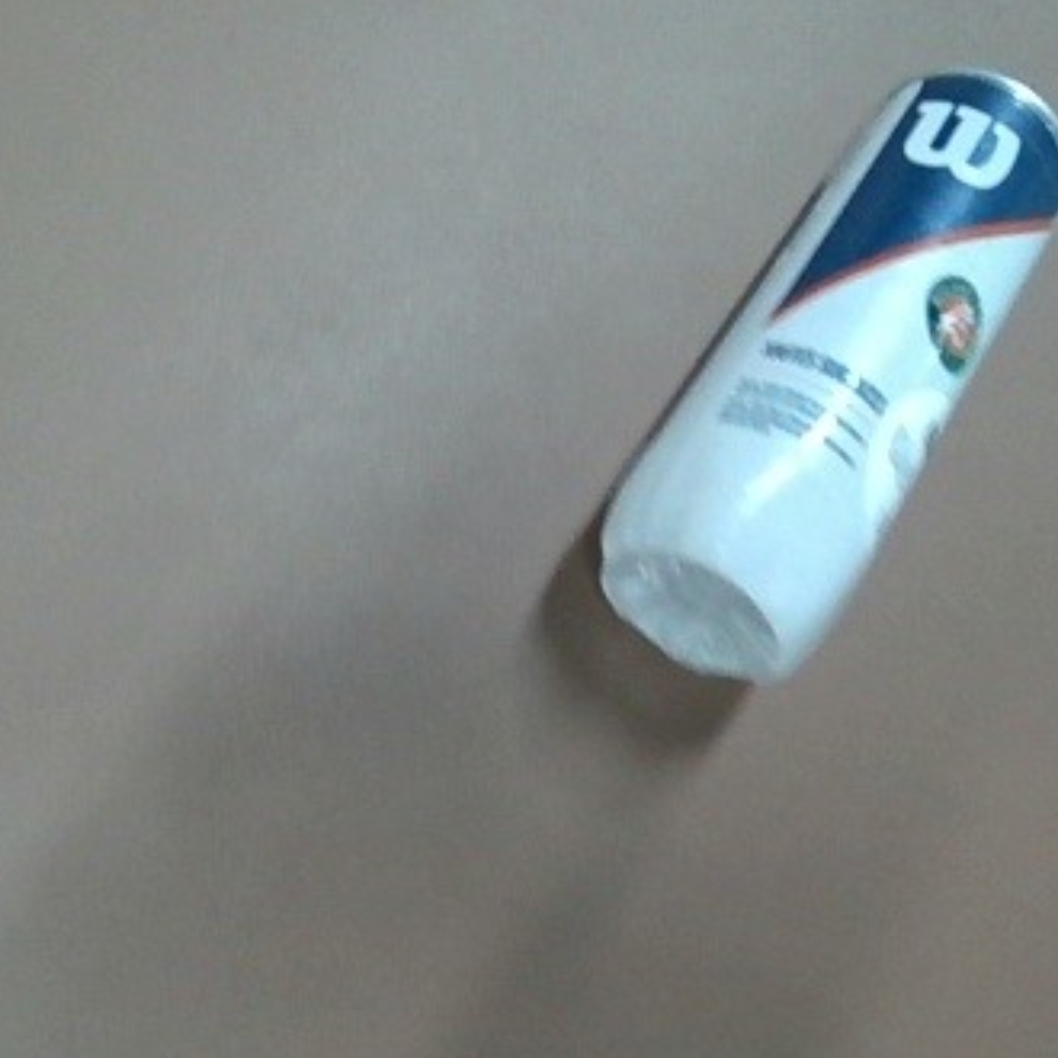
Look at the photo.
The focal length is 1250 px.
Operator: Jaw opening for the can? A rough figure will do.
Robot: 0.07 m
